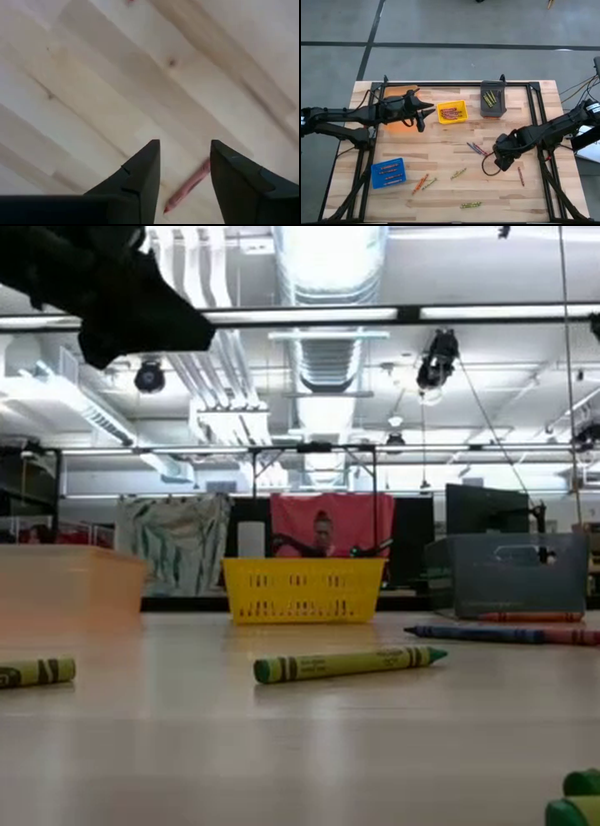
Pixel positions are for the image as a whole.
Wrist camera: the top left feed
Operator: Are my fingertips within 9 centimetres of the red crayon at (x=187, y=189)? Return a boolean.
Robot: False
